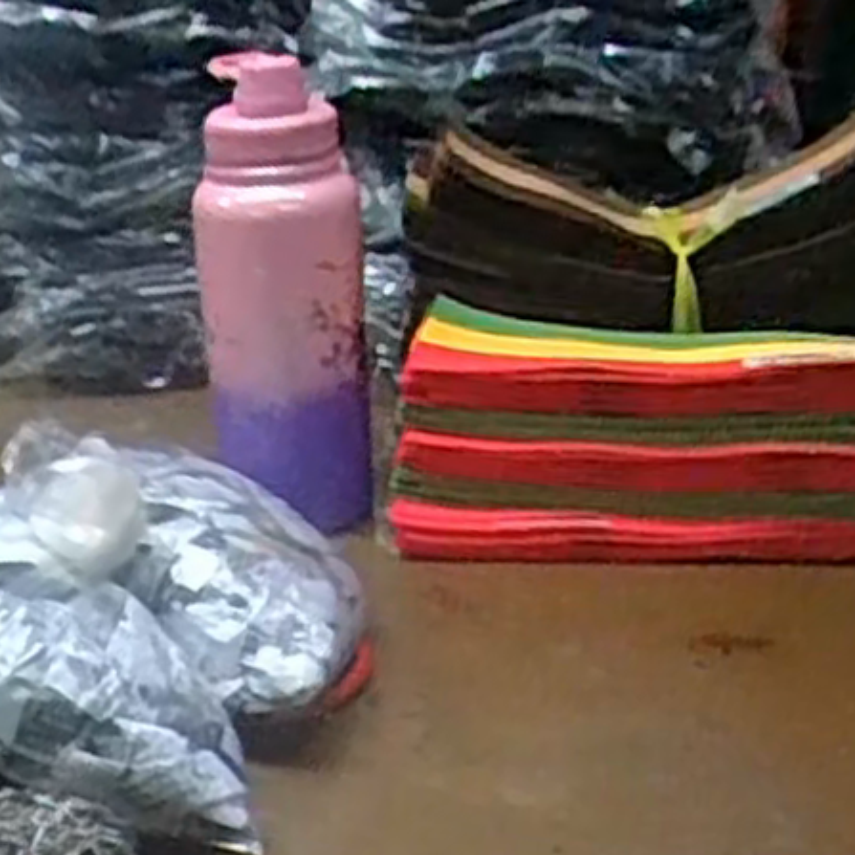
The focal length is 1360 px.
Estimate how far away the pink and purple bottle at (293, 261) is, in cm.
77.3
